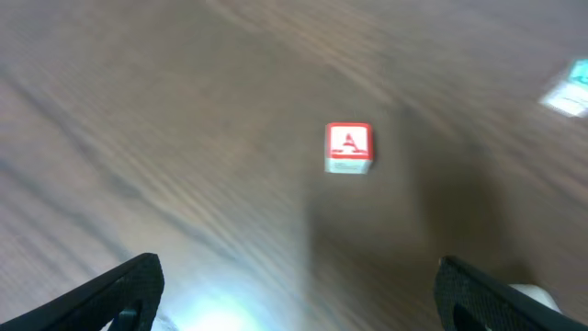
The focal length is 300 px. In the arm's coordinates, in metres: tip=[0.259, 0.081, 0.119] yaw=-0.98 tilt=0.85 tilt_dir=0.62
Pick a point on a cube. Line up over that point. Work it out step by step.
Cube: at (350, 143)
Going straight down, the gripper lands at: (299, 281)
Error right in the picture ≈ 0.037 m
Error up in the picture ≈ 0.095 m
Picture right, in the arm's axes = (cos(yaw), sin(yaw)) = (cos(-0.98), sin(-0.98)) = (0.557, -0.830)
Picture up, in the arm's axes = (-sin(yaw), cos(yaw)) = (0.830, 0.557)
Move = error right * picture right + error up * picture up = 0.037 * (0.557, -0.830) + 0.095 * (0.830, 0.557) = (0.099, 0.022) m
New position = tip + move = (0.259, 0.081) + (0.099, 0.022) = (0.358, 0.103) m
Length of the move = sqrt(0.099^2 + 0.022^2) = 0.101 m
Lined up before the move (within 0.02 m)? 0.101 >= 0.02, so no
